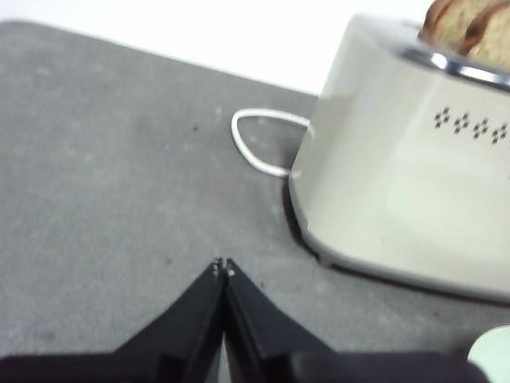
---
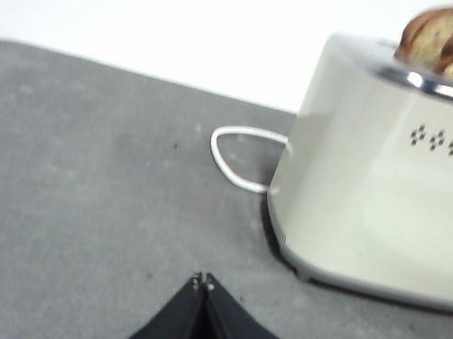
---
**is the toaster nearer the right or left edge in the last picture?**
Right

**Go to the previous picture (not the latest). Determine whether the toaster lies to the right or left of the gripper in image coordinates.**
Right

